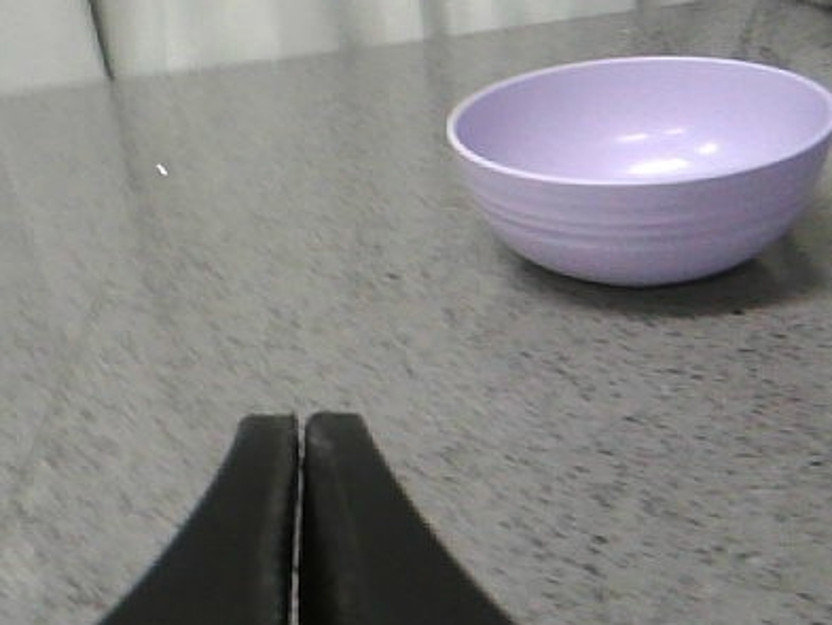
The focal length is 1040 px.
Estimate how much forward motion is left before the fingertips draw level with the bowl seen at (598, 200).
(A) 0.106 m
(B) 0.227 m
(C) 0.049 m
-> (B)
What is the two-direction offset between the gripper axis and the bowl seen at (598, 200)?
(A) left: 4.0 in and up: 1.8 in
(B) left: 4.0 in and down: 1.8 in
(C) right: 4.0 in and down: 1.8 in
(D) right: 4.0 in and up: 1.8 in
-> (C)
